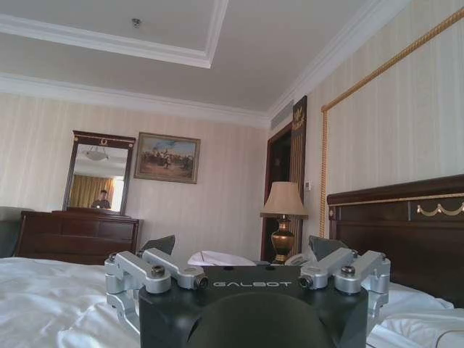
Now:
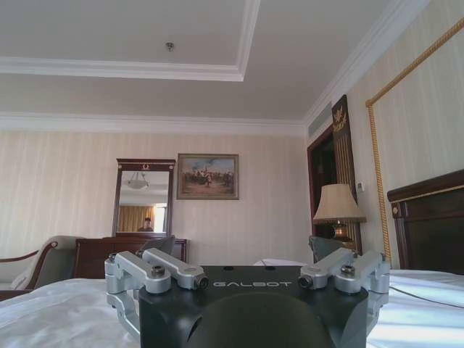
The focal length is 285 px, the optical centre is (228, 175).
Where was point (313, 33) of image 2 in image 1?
[281, 33]
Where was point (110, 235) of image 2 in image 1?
[61, 208]
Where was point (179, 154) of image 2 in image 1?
[140, 133]
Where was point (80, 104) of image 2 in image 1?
[35, 67]
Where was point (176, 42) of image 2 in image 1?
[144, 19]
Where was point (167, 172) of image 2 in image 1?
[126, 150]
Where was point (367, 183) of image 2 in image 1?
[313, 183]
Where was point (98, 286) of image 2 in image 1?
[35, 268]
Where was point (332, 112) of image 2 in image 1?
[293, 110]
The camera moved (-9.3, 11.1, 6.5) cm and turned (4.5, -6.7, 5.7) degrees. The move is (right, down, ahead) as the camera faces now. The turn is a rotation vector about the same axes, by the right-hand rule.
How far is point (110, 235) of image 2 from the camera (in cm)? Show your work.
Match in image 1: (61, 208)
Lens distortion: small
With the camera's turn undone = (61, 208) rotated by (-4.5, 6.7, -5.7) degrees = (106, 243)
Disparity in y = 243 − 235 = 8 px, too small to triangulate
Estimated depth ≈ 342.6 cm
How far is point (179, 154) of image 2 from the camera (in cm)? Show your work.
Match in image 1: (140, 133)
Lens distortion: small
With the camera's turn undone = (140, 133) rotated by (-4.5, 6.7, -5.7) degrees = (173, 163)
Disparity in y = 163 − 154 = 9 px, too small to triangulate
Estimated depth ≈ 371.1 cm
